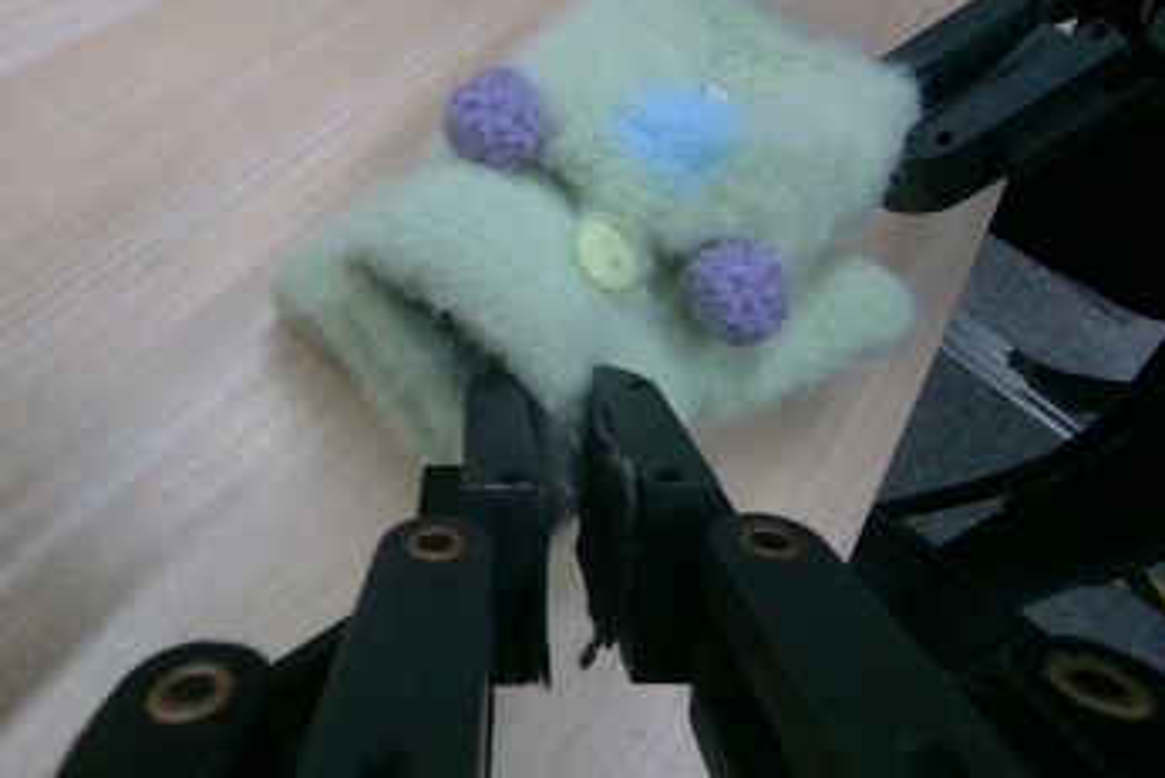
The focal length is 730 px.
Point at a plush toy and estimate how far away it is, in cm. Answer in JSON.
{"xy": [621, 213], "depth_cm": 10.0}
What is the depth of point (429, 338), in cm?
10.0
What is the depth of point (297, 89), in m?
0.162
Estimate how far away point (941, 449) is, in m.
1.117
